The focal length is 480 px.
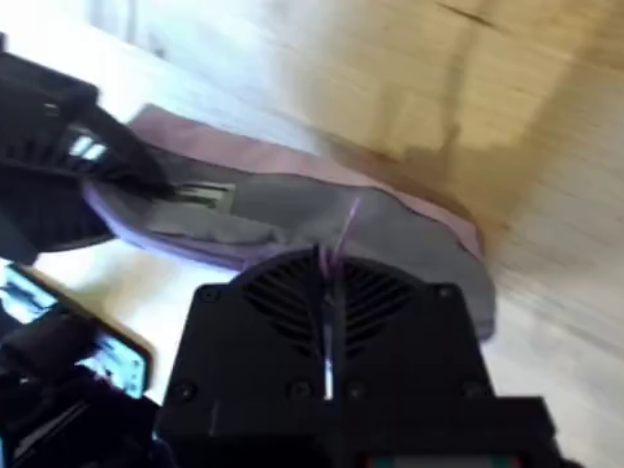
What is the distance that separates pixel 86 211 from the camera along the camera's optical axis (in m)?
0.234

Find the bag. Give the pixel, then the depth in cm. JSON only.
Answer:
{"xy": [280, 207], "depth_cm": 23.3}

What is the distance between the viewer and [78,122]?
20.7cm

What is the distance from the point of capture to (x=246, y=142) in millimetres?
265

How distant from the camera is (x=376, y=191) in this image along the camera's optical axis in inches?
9.52

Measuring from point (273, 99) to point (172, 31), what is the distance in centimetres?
8.6

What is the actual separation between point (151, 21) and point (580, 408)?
0.374 meters

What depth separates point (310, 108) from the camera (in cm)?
29.3

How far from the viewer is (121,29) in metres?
0.335

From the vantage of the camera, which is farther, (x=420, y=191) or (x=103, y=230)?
(x=420, y=191)

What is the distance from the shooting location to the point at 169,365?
480 millimetres

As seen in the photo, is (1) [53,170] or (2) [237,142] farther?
(2) [237,142]

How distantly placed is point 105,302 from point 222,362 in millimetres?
409

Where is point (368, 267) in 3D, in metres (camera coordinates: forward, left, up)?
(0.158, -0.019, -0.011)

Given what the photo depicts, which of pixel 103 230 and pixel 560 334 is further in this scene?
pixel 560 334

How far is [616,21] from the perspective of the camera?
20.6 centimetres

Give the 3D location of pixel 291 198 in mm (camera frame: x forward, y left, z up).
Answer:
(235, 10, 18)

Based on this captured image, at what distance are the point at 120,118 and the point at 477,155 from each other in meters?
0.269
